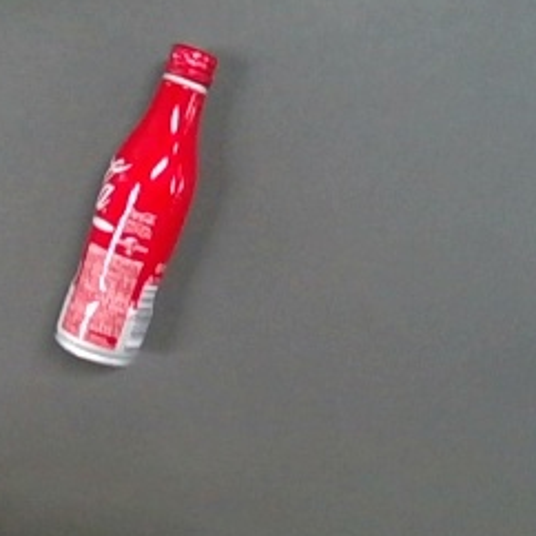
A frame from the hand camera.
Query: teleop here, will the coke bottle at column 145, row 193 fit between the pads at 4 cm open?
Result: no
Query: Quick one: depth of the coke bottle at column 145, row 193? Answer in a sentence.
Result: The camera is 49.2 cm from the coke bottle at column 145, row 193.
